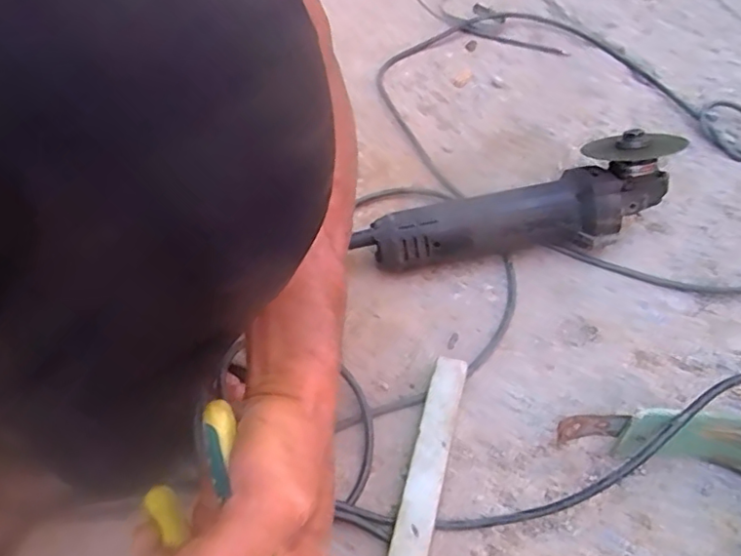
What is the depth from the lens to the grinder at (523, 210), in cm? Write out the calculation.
Edge pixels: (376, 255), (688, 144)
Real span across the line of sight ≈ 30.8 cm
Apparent span = √((688 - 376)² + (255 - 144)²) = 331 px
Focal length ≈ 600 px
Depth = focal length × real span / apparent span = 600 × 30.8 / 331 = 55.8 cm
